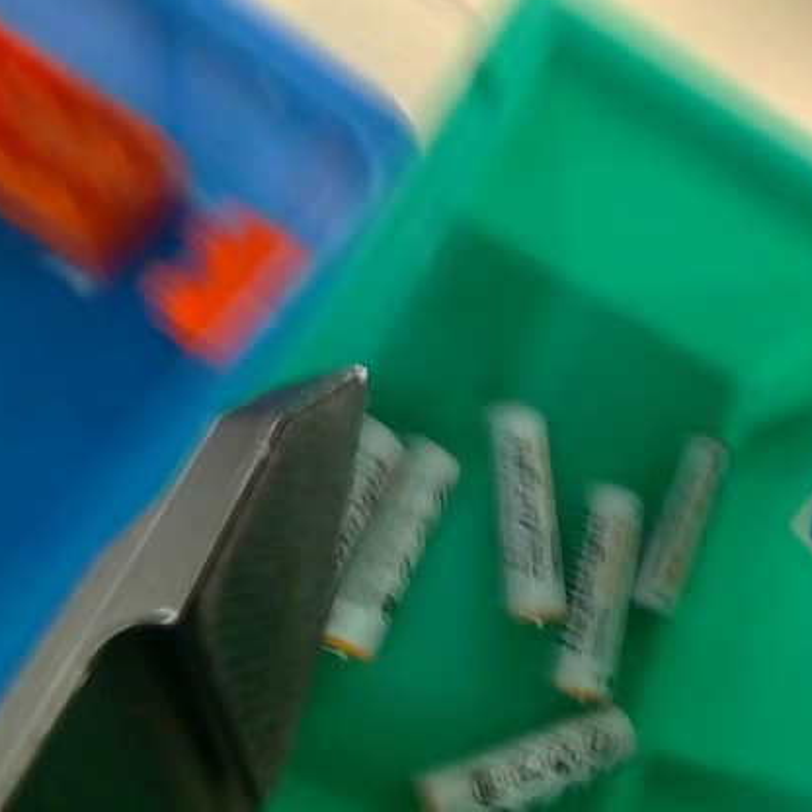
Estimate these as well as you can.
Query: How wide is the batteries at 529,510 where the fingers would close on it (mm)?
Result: 15 millimeters
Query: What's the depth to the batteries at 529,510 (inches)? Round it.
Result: 8 inches
